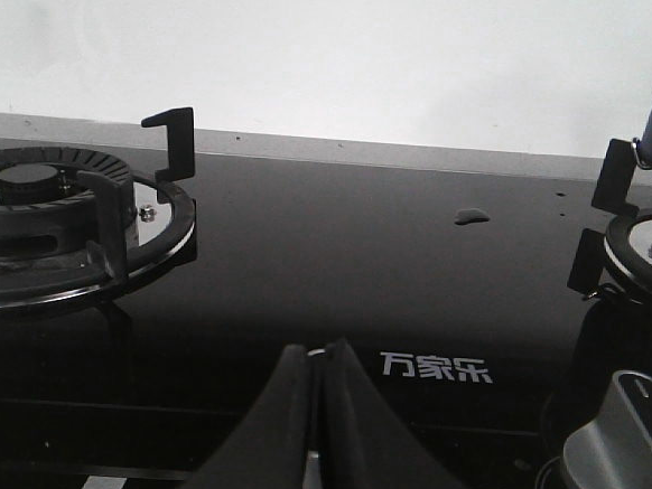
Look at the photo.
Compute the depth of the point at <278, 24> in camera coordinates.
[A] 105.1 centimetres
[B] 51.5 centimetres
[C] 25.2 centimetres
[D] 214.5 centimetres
B

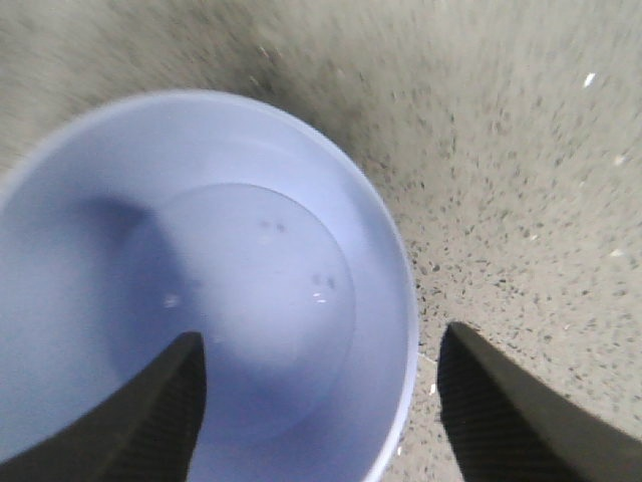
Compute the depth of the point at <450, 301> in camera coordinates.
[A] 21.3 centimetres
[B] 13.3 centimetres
A

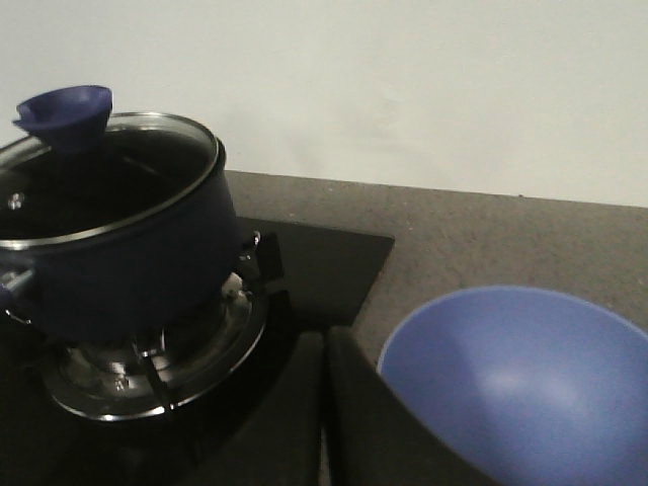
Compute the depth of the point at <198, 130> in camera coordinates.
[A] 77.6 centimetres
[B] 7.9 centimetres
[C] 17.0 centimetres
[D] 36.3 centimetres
D

